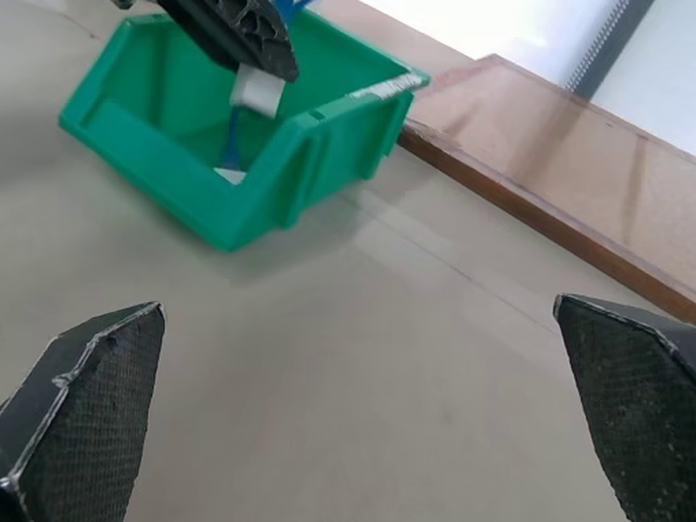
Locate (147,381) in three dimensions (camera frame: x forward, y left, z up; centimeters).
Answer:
(9.2, 3.5, -2.1)

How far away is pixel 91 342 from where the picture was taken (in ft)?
0.240

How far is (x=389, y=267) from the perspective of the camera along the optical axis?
0.300m

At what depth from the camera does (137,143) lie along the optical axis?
24.6cm

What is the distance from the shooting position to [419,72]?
32.6cm

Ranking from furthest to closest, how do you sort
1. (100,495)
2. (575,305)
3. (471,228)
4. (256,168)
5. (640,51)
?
(640,51) → (471,228) → (256,168) → (575,305) → (100,495)

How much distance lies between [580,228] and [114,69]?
12.09 inches

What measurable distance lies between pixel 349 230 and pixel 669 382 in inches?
9.71

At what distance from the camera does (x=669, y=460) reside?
0.238 feet

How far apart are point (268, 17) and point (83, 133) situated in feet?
0.339

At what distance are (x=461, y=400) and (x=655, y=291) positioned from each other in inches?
7.88

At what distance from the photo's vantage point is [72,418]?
0.064 metres

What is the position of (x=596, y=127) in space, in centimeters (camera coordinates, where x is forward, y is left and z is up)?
(57.3, -25.8, 13.9)

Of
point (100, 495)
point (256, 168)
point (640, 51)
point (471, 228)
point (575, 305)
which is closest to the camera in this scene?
point (100, 495)

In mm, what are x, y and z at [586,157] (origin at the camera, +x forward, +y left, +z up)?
(491, -212, 92)

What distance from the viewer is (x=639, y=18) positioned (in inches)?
28.49

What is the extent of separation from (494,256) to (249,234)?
0.551ft

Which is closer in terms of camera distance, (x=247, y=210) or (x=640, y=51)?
(x=247, y=210)

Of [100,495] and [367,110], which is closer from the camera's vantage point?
[100,495]

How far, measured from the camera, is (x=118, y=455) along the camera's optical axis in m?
0.077

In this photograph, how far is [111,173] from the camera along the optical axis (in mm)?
279

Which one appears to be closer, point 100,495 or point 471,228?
point 100,495

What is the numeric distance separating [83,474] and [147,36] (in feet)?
0.743
